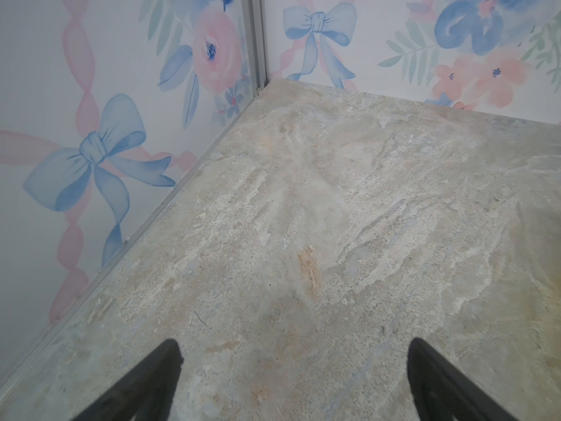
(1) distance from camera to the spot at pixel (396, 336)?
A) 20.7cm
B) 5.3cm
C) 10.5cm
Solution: A
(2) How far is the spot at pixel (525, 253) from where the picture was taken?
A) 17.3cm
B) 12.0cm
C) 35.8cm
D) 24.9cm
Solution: D
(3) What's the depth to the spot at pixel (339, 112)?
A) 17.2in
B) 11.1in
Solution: A
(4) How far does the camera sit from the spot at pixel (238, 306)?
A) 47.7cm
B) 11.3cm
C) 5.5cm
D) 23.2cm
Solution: D
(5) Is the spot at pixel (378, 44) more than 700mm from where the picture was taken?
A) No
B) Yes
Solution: A
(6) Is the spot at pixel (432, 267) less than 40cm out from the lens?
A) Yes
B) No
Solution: A
